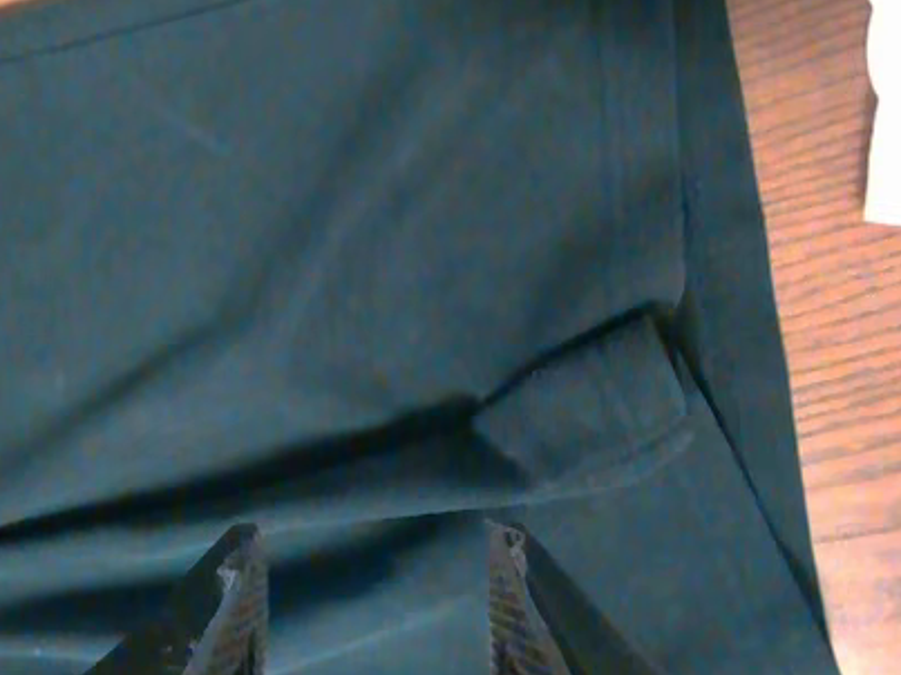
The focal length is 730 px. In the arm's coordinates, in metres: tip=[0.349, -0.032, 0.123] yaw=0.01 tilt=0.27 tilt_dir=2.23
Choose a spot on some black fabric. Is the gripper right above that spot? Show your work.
Black fabric: at (226, 251)
Where the gripper would land: (449, 335)
Gap right in the image ≈ -0.071 m
Gap up in the image ≈ 0.025 m
Image right, in the arm's axes = (cos(yaw), sin(yaw)) = (cos(0.01), sin(0.01)) = (1.000, 0.010)
Image up, in the arm's axes = (-sin(yaw), cos(yaw)) = (-0.010, 1.000)
Move = gap right × image right + gap up × image up = -0.071 × (1.000, 0.010) + 0.025 × (-0.010, 1.000) = (-0.071, 0.024) m
Target = tip + move = (0.349, -0.032) + (-0.071, 0.024) = (0.278, -0.008) m
Length of the move = √((-0.071)² + 0.024²) = 0.075 m
Lined up (within 0.02 m)? 0.075 ≥ 0.02, so no
